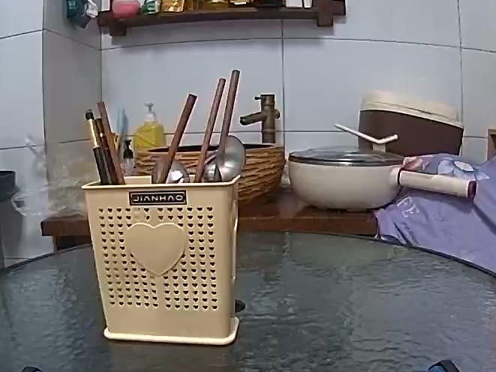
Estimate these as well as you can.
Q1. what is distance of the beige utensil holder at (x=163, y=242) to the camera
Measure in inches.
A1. I'd estimate 16.1 inches.

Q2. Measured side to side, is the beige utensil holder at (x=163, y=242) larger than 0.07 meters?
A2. Yes.

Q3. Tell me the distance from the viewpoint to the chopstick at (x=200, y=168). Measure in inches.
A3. The camera is 17.8 inches from the chopstick at (x=200, y=168).

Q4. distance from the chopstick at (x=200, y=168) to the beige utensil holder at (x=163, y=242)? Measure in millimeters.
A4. That's roughly 89 millimeters.

